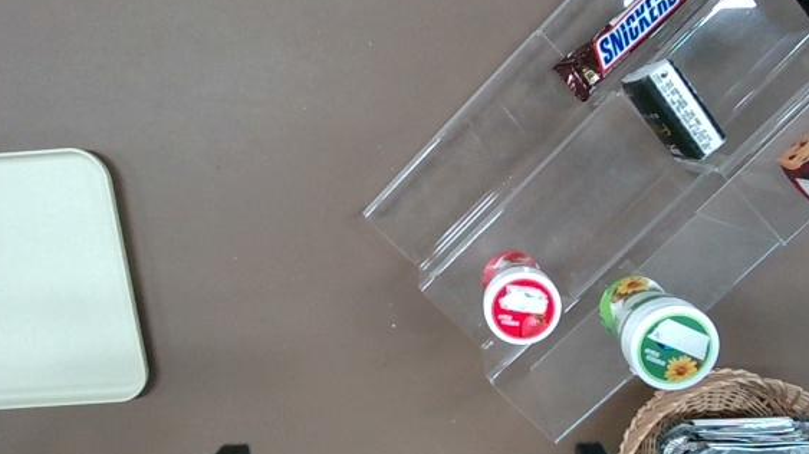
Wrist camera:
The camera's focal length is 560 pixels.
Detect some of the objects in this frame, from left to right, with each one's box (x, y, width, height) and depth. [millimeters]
white tub with red label: [483, 251, 79, 94], 392 mm
white tub with green label: [599, 276, 121, 115], 329 mm
chocolate bar: [622, 60, 104, 99], 389 mm

